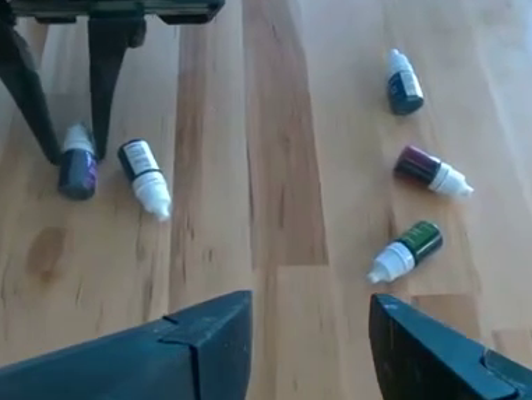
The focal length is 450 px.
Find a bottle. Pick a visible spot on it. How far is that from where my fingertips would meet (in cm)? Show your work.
Where the fingertips would meet: at (318, 310), depth: about 10.9 cm
Bottle: at (419, 244), depth: about 24.9 cm
Ahead = object depth - fingertip depth = 24.9 - 10.9 = 14.0 cm
Right of the fingertips: about 6.9 cm
Down from the fingertips: about -1.2 cm
Distance = sqrt(ahead^2 + right^2 + down^2) = sqrt(14.0^2 + 6.9^2 + (-1.2)^2) = 15.7 cm
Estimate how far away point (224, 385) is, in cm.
7.6
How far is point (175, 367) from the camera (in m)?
0.06
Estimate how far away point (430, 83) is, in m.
0.33
